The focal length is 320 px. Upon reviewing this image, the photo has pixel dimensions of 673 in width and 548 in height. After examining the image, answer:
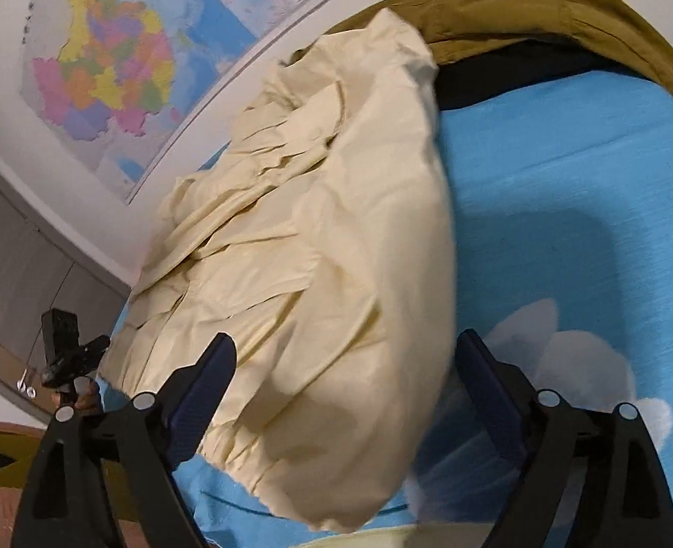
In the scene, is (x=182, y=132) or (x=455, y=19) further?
(x=182, y=132)

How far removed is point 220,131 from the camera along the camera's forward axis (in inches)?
22.92

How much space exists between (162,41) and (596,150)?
655 millimetres

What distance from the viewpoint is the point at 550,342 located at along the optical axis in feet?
0.330

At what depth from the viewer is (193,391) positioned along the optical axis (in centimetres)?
8.2

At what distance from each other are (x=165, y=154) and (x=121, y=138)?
151mm

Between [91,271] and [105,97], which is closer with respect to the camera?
[105,97]

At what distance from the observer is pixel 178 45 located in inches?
16.02

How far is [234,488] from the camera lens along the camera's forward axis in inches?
6.44

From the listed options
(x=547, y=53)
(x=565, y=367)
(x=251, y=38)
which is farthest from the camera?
(x=251, y=38)

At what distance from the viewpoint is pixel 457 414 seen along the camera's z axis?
0.369ft

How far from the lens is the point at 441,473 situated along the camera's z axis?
0.338ft

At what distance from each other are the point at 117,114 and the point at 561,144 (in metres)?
0.843

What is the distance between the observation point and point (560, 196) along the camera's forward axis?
0.122 meters

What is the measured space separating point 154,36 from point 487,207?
0.629m

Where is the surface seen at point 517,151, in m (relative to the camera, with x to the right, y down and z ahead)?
(0.105, -0.070, 0.150)

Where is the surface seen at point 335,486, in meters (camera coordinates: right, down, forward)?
(-0.001, 0.077, 0.094)
